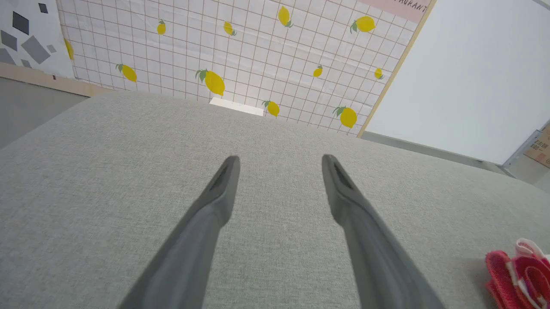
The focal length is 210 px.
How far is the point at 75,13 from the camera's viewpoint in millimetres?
663

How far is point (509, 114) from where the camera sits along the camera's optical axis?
102.9 cm

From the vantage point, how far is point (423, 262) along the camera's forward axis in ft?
0.67

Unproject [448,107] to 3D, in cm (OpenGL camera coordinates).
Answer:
(86.2, 19.8, -101.8)

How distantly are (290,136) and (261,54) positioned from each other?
0.51 metres

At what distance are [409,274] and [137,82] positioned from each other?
974 mm

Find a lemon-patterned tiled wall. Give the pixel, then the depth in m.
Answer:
(215, 51), 0.737 m

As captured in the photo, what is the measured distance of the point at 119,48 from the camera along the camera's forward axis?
0.73 m

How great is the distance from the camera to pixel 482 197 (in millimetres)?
339

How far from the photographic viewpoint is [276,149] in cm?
29.8

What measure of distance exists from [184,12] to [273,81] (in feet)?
1.19

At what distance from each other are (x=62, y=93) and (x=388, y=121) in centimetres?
145.5

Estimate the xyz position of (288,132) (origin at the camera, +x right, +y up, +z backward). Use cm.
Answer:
(2.5, 2.4, -34.9)

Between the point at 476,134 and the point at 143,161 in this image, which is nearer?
the point at 143,161

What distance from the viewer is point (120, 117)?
285 mm

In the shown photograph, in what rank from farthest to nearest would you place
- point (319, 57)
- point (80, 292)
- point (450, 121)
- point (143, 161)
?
point (450, 121) → point (319, 57) → point (143, 161) → point (80, 292)

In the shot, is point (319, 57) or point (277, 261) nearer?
point (277, 261)

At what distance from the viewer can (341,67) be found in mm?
761
